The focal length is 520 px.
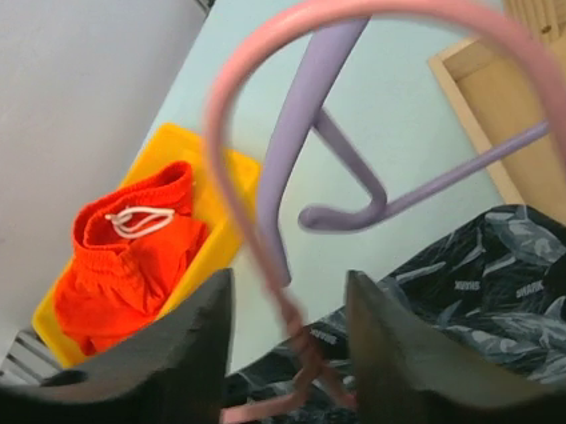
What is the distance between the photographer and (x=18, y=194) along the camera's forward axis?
860 mm

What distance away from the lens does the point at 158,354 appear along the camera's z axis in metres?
0.084

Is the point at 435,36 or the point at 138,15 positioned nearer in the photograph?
the point at 435,36

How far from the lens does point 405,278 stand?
0.535m

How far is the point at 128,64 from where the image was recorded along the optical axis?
3.162 ft

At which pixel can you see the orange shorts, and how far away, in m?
(127, 267), 0.661 m

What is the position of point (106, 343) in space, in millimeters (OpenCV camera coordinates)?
(-245, 183, 726)

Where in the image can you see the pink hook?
(394, 7)

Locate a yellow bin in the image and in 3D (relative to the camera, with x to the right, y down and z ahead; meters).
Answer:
[174,140], at (-0.171, -0.113, 0.830)

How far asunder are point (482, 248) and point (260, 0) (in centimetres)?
64.8

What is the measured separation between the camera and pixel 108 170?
0.974m

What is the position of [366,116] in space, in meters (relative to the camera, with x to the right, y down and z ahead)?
(0.112, -0.127, 0.697)

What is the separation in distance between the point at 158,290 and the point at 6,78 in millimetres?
428

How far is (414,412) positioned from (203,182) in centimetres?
74.6

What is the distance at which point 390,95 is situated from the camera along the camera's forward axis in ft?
2.262

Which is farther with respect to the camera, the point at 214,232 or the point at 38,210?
the point at 38,210

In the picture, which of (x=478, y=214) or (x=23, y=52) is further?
(x=23, y=52)

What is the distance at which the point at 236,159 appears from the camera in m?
0.726

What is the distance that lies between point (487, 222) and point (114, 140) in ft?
2.319

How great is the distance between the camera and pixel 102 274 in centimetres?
67.9
